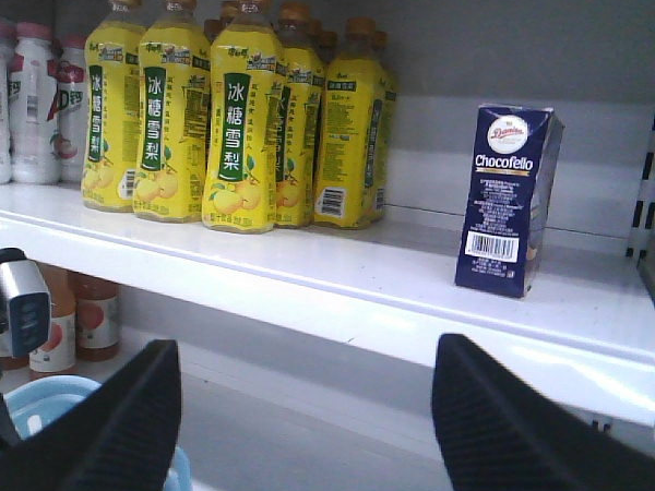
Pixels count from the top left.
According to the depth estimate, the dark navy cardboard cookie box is 32.0cm from the camera.
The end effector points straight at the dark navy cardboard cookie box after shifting 12.6cm right and 1.5cm up.
